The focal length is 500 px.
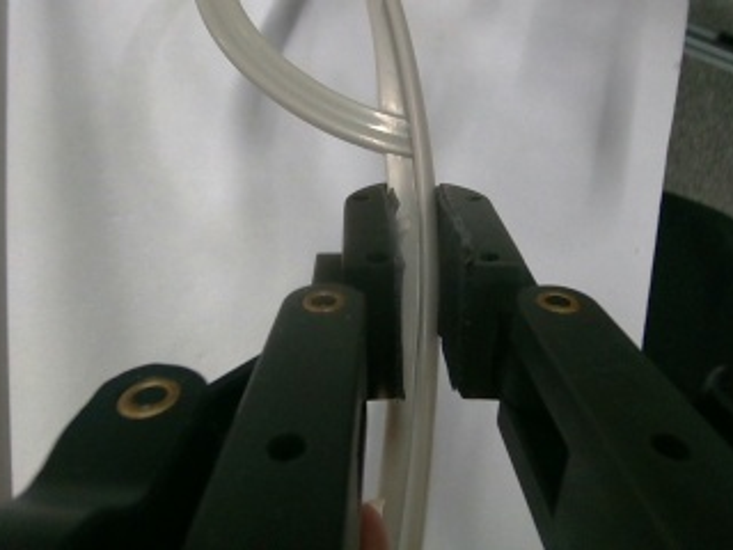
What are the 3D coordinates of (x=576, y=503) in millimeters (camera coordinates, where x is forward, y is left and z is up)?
(58, -25, -27)

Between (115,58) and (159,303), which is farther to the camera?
(115,58)

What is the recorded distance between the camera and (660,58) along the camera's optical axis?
19.5 centimetres

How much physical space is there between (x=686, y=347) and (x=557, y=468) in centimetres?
18.2

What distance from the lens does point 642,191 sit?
6.89 inches

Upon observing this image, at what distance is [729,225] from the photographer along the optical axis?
25.4cm

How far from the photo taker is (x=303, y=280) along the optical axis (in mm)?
151

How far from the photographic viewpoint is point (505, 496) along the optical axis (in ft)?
0.454

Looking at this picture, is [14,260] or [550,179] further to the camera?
[550,179]

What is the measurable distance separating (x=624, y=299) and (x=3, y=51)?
21.3 cm

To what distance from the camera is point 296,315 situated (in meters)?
0.075

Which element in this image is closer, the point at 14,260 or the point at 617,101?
the point at 14,260

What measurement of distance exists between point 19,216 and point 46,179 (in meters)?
0.013

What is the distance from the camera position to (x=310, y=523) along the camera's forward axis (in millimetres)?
45

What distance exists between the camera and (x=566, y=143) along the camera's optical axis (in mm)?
178

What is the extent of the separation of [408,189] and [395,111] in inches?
0.66

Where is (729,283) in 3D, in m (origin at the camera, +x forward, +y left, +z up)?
(0.225, -0.170, -0.004)

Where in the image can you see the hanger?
[418,287]
